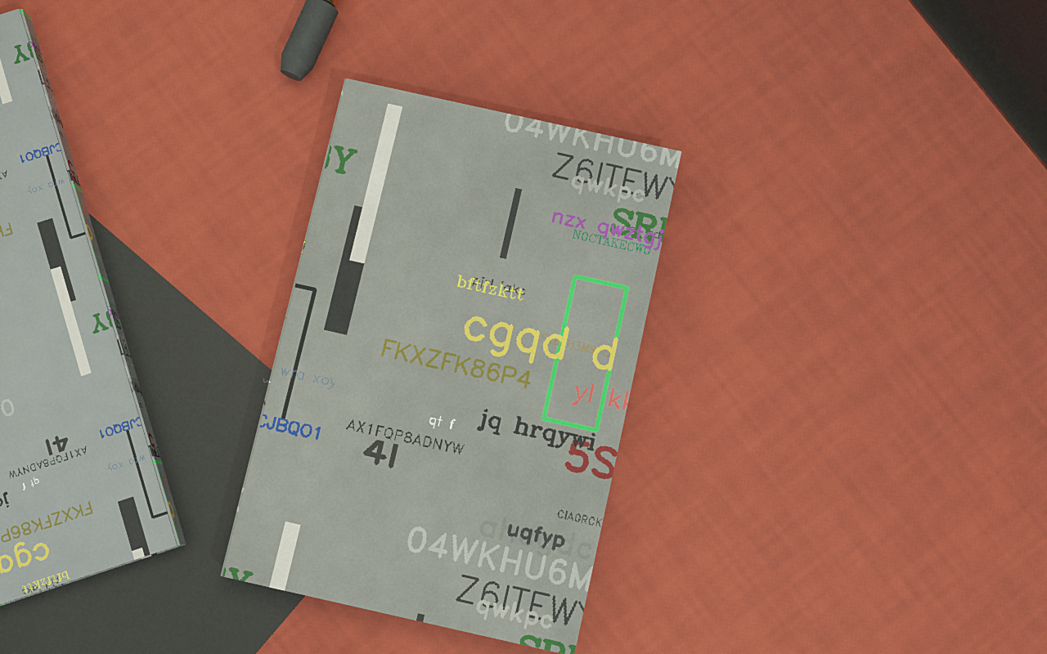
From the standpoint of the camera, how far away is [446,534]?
0.56m

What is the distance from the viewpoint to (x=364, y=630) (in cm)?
57.4

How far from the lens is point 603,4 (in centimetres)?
61.2

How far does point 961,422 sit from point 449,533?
22.1cm

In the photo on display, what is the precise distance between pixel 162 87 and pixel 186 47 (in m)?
0.02

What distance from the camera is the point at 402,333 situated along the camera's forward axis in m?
0.57

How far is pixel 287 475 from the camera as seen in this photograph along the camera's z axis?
1.851 feet

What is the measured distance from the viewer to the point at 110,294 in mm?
589

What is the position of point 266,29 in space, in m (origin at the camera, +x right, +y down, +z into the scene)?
(-0.113, -0.131, 0.610)

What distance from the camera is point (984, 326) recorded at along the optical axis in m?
0.59

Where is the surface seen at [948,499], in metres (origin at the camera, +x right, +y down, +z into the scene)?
(0.178, 0.073, 0.583)

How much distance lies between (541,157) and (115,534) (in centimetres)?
23.4

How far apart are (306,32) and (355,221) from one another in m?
0.09

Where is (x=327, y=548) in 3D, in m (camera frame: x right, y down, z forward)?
(-0.079, 0.089, 0.560)

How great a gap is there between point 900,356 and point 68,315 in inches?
13.83

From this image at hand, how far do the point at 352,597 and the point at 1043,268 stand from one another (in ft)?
1.06

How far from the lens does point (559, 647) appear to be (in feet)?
1.82

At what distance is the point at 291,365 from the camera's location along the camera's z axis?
571 mm
